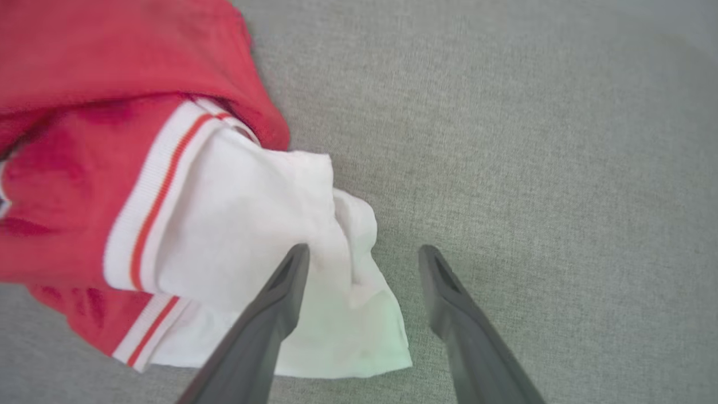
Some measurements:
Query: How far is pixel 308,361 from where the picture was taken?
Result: About 122 mm.
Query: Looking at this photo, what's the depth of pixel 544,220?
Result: About 161 mm.
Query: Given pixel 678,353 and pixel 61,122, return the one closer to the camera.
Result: Pixel 61,122.
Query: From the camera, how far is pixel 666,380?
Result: About 146 mm.
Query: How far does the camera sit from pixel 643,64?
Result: About 207 mm.
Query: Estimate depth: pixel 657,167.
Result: About 180 mm.
